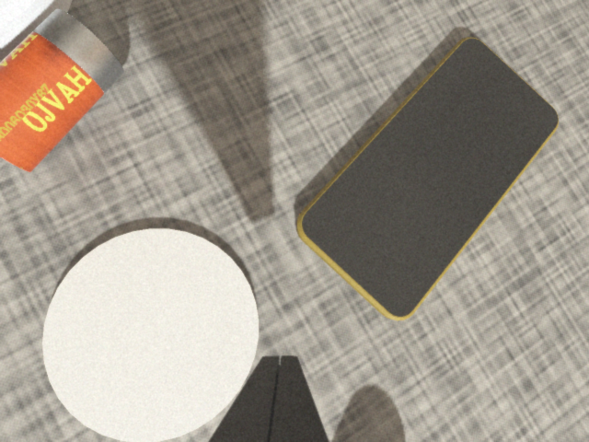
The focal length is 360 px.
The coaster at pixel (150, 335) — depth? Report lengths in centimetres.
15.8 centimetres
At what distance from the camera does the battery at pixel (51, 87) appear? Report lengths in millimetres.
142 millimetres
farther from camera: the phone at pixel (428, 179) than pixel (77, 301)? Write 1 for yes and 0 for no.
1
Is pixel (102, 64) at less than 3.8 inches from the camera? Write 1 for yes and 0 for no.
0
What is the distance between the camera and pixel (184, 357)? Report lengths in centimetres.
15.8 centimetres
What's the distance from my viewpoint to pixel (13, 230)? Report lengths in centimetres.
16.0 centimetres
